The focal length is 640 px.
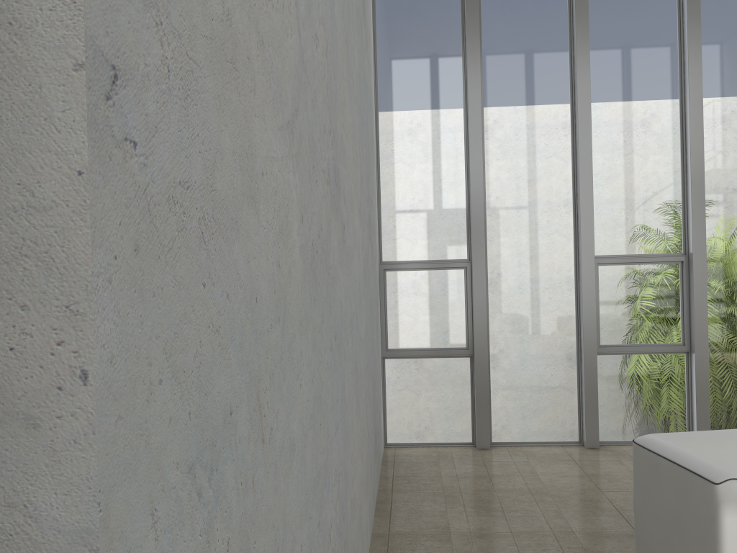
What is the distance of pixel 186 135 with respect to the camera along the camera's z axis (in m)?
0.76

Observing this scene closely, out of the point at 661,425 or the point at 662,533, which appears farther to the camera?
the point at 661,425

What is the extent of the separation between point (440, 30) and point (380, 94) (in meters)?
0.76

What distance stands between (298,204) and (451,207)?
416 centimetres

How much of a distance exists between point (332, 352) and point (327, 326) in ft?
0.53

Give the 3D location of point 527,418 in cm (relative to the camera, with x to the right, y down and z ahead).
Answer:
(138, 123, 554)

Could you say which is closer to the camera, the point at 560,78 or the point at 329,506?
the point at 329,506

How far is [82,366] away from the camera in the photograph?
0.53m

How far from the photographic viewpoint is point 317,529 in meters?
1.69

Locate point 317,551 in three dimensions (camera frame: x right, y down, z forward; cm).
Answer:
(-14, 72, 168)

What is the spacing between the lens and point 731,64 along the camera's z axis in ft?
17.7

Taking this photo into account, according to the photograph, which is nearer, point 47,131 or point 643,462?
point 47,131

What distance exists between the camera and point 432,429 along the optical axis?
5.60m

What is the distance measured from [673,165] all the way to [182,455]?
5616 mm

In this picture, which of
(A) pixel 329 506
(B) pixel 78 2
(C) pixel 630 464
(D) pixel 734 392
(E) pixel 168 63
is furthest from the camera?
(D) pixel 734 392

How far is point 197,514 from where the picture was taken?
0.77 m

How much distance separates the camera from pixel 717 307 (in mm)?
5432

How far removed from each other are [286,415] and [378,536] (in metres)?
2.71

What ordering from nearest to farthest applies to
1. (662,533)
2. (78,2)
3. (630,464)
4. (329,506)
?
1. (78,2)
2. (329,506)
3. (662,533)
4. (630,464)

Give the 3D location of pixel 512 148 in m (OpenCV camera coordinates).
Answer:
(1.25, -1.11, 5.53)

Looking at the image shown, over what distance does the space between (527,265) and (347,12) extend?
3127mm

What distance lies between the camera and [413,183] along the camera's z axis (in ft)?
18.3

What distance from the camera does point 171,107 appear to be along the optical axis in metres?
0.72
